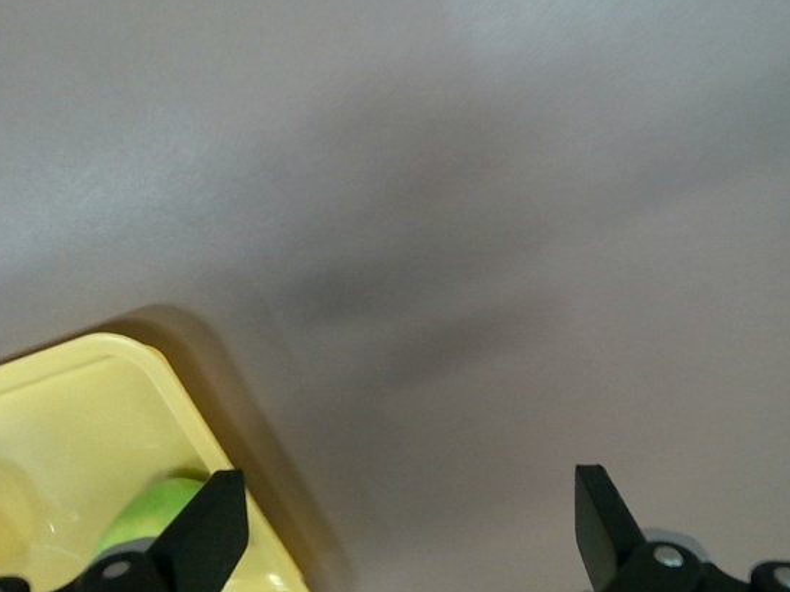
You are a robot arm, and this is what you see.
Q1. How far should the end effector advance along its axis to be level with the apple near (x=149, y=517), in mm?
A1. 163 mm

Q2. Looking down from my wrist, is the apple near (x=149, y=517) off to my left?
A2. Yes

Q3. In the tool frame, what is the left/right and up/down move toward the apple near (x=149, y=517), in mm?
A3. Left 169 mm and down 108 mm

